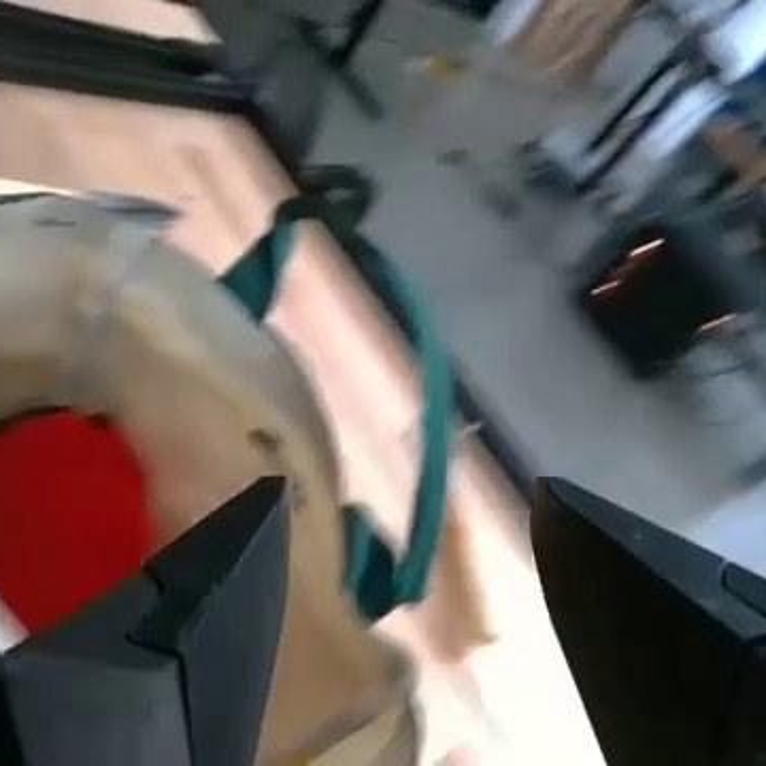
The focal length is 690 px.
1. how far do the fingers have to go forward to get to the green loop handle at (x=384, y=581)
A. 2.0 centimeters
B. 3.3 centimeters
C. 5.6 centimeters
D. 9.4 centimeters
C. 5.6 centimeters
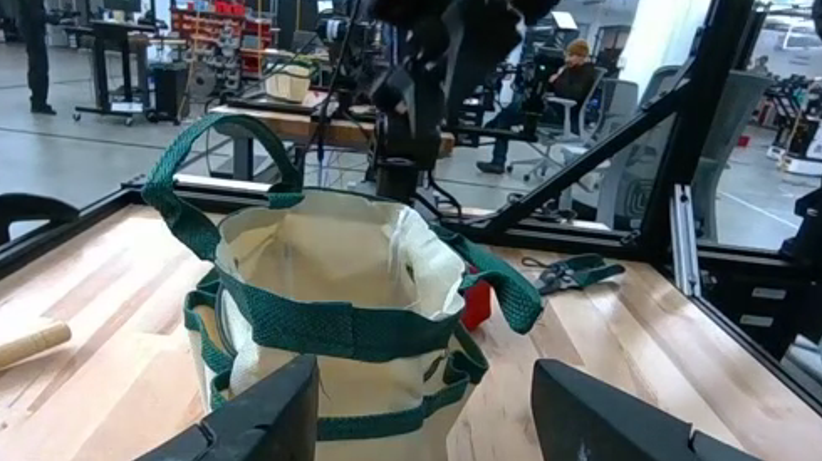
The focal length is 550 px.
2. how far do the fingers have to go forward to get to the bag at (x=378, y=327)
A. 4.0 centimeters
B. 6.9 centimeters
B. 6.9 centimeters
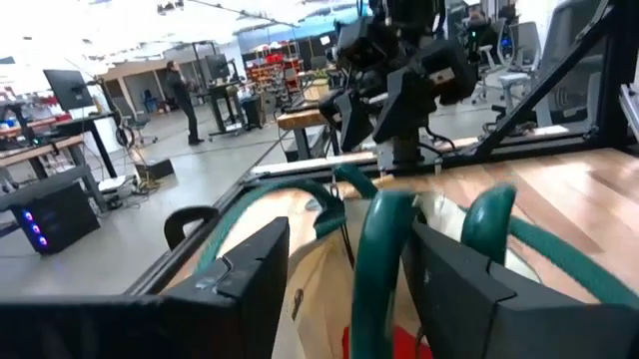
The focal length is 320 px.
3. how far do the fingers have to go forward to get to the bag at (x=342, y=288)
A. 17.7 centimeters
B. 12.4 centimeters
B. 12.4 centimeters
